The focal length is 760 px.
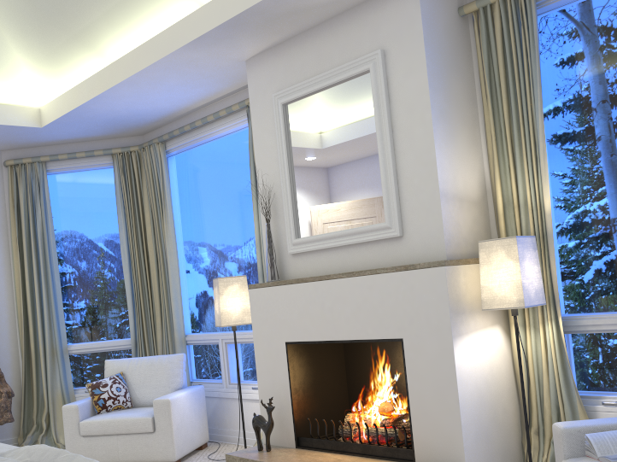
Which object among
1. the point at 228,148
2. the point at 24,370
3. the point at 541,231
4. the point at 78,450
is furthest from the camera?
the point at 24,370

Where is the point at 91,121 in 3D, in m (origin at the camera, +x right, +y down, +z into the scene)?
(-1.64, -0.82, 5.70)

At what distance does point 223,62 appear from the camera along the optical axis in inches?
184

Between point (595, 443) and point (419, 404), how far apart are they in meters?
1.03

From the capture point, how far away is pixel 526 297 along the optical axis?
3.36 metres

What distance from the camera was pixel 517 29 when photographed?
12.1 ft

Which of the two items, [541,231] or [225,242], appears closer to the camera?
[541,231]

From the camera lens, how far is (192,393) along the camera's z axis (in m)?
5.25

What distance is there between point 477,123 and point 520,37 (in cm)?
45

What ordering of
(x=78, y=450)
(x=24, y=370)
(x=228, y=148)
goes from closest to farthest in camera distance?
(x=78, y=450), (x=228, y=148), (x=24, y=370)

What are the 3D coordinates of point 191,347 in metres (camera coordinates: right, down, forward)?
(-0.92, 0.92, 5.89)

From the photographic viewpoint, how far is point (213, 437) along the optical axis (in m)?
5.65

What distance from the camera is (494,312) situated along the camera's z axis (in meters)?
3.71

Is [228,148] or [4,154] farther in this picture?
[4,154]

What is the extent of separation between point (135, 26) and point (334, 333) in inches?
89.5

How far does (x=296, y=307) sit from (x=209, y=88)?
1796mm

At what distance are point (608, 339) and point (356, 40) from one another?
6.31ft

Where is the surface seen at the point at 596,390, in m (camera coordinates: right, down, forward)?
(1.32, 0.73, 3.50)

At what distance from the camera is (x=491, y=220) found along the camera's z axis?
3878mm

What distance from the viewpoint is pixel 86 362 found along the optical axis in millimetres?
6176

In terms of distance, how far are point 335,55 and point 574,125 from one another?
1.28m

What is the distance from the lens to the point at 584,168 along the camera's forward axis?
3.61 meters

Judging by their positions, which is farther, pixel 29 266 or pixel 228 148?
pixel 29 266
